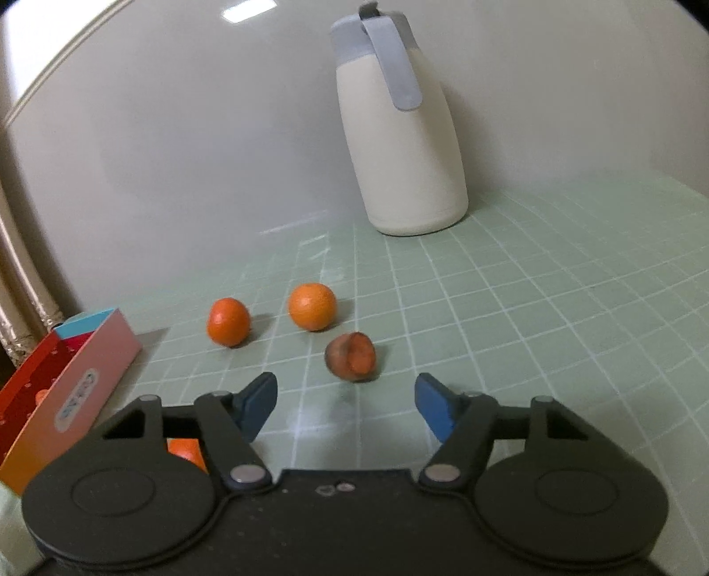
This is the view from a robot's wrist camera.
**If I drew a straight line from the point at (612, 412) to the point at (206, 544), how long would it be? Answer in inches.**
I get 6.9 in.

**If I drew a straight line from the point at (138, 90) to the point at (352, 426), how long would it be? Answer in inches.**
I get 22.5 in.

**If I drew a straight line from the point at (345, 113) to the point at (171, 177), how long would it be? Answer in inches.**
I get 12.5 in.

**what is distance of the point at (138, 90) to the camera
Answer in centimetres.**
It's roughly 37.3 cm from the lens.

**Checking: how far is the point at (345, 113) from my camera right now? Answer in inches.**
The depth is 12.5 in.

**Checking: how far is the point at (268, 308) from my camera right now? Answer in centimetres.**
Roughly 31.6 cm from the viewpoint.

